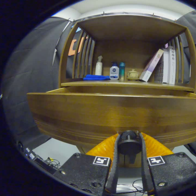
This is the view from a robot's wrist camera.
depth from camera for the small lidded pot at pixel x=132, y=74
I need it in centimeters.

Looks like 49 centimeters.

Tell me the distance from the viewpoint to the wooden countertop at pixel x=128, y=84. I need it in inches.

About 10 inches.

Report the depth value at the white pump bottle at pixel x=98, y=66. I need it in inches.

I'd estimate 23 inches.

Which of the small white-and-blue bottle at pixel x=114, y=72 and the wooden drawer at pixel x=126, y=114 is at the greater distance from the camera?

Probably the small white-and-blue bottle.

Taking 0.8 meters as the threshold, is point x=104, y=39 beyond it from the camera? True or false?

False.

